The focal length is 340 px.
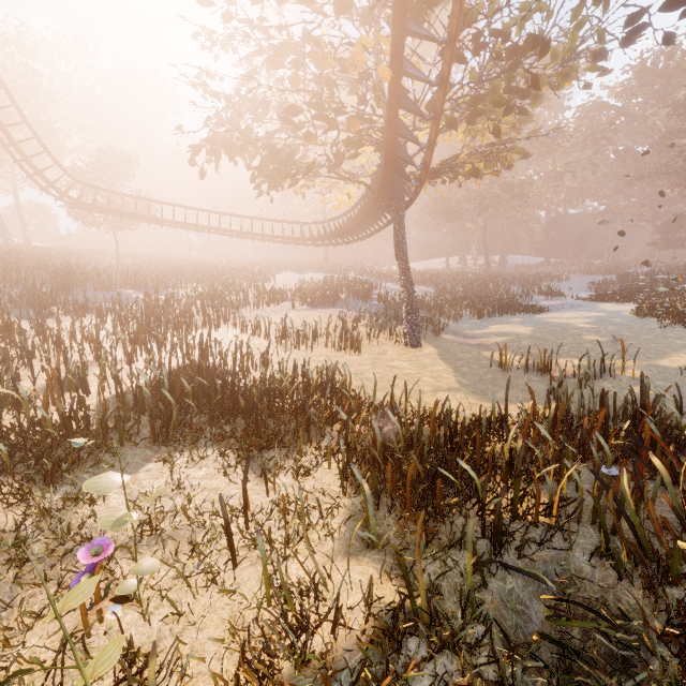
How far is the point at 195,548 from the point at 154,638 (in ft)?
3.59

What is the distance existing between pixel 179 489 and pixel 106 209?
2783 centimetres

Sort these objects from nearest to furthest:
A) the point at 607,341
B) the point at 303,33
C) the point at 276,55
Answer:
1. the point at 276,55
2. the point at 303,33
3. the point at 607,341

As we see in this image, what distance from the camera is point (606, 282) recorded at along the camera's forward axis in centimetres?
3969

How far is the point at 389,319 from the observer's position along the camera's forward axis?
19.7 metres

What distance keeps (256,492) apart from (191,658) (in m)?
2.97

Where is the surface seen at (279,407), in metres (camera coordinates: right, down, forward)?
(-1.63, 1.66, 8.77)

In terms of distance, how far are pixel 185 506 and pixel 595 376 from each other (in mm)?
11972

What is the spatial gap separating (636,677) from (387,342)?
1331 cm

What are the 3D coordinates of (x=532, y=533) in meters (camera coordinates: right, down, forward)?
(2.80, 2.82, 5.08)

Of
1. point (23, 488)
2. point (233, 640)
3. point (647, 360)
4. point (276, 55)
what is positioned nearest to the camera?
point (233, 640)

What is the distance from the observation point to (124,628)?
411cm

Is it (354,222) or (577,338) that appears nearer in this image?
(577,338)

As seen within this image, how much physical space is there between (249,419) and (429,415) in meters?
4.42

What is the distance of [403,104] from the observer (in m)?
10.1

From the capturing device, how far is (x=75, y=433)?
7.38 m

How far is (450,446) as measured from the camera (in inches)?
274

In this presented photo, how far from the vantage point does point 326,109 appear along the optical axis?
34.5 ft

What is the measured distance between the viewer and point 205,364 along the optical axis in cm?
1041

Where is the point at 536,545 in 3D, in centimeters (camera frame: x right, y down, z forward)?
(273, 285, 483)

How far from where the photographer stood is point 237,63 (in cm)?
1445

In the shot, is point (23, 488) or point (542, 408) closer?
point (23, 488)

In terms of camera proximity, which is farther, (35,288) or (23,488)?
(35,288)
